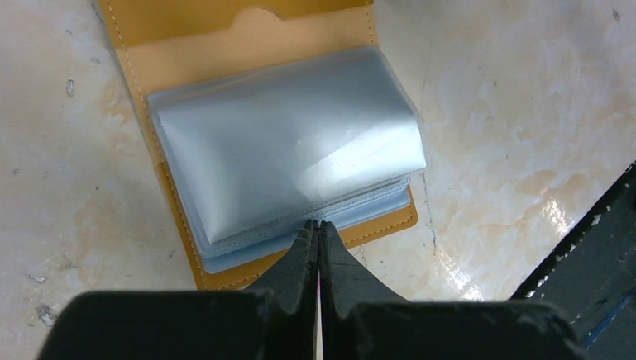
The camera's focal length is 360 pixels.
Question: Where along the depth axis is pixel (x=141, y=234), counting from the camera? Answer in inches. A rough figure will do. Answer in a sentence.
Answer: Pixel (x=141, y=234) sits 6 in from the camera.

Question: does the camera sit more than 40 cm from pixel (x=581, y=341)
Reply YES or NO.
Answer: NO

